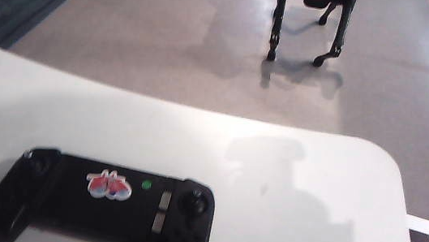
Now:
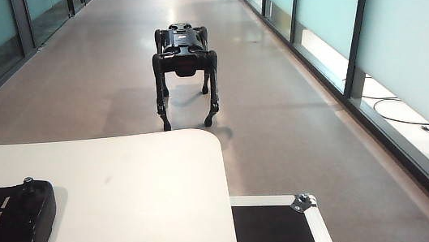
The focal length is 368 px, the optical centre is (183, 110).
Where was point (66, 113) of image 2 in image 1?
[169, 10]
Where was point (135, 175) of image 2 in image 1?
[296, 193]
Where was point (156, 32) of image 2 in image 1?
out of view
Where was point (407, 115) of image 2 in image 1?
out of view
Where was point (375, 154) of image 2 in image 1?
out of view
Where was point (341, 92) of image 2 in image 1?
out of view
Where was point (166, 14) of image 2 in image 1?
out of view
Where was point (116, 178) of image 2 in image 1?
[274, 190]
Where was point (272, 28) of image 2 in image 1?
out of view
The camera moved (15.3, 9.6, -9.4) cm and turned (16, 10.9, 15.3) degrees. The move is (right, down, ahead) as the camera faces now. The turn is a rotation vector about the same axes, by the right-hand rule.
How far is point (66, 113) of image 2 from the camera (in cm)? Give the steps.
In image 1: (169, 10)
Lens distortion: small
With the camera's turn undone = (169, 10) rotated by (-16, -10.9, -15.3) degrees = (87, 129)
Parallax in x = 87 − 66 = 21 px
Pixels from centre = 87 − 183 = -96 px
Depth = (focal length × move right − pixels from centre × move ahead) ÷ parallax = (368 × 15.3 − (-96) × (-9.4)) ÷ 21 = (5630.4 − 902.4) ÷ 21 = 4728 ÷ 21 = 225.1 cm
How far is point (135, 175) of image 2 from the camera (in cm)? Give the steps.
In image 1: (296, 193)
Lens distortion: small
With the camera's turn undone = (296, 193) rotated by (-16, -10.9, -15.3) degrees = (263, 277)
Parallax in x = 263 − 135 = 128 px
Pixels from centre = 263 − 183 = 80 px
Depth = (focal length × move right − pixels from centre × move ahead) ÷ parallax = (368 × 15.3 − 80 × (-9.4)) ÷ 128 = (5630.4 − (-752)) ÷ 128 = 6382.4 ÷ 128 = 49.9 cm
